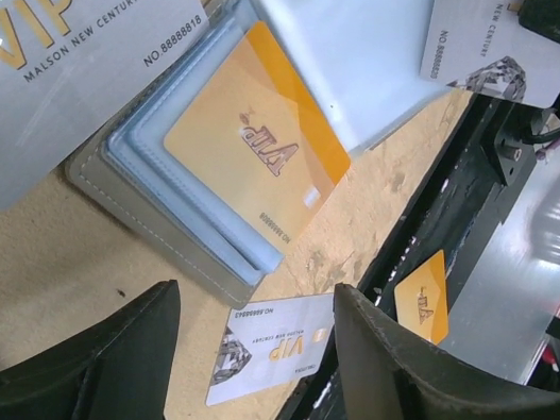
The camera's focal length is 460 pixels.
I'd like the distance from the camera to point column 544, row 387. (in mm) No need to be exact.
949 mm
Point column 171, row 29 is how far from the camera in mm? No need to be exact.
140 mm
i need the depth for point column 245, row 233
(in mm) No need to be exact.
186 mm
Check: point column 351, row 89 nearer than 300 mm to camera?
Yes
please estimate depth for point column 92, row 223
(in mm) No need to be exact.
149 mm
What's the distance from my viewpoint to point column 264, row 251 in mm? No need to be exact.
195 mm
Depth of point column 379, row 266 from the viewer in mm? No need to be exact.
292 mm
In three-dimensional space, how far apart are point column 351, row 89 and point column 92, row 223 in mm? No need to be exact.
115 mm
